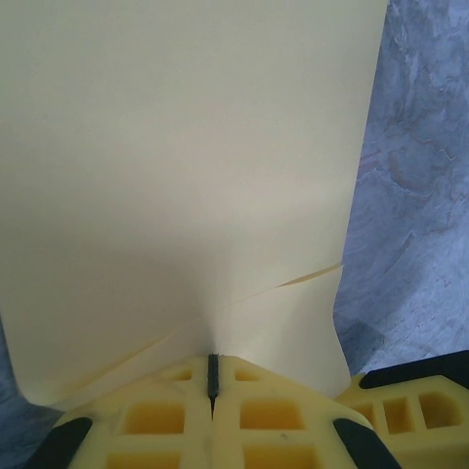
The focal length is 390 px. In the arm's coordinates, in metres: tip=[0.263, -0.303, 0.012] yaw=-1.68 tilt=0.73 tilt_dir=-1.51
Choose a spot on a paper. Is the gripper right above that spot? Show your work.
Paper: pixel (163, 147)
Spot straight below the gripper: (204, 374)
Error right in the image ≈ -0.010 m
Error up in the image ≈ 0.056 m
Image right, in the arm's axes = (cos(yaw), sin(yaw)) = (cos(-1.68), sin(-1.68)) = (-0.109, -0.994)
Image up, in the arm's axes = (-sin(yaw), cos(yaw)) = (0.994, -0.109)
Move = error right · image right + error up · image up = -0.010 · (-0.109, -0.994) + 0.056 · (0.994, -0.109) = (0.057, 0.004) m
New position = tip + move = (0.263, -0.303) + (0.057, 0.004) = (0.320, -0.299) m
Distance to move = √(0.057² + 0.004²) = 0.057 m
Lined up (within 0.02 m)? 0.057 ≥ 0.02, so no
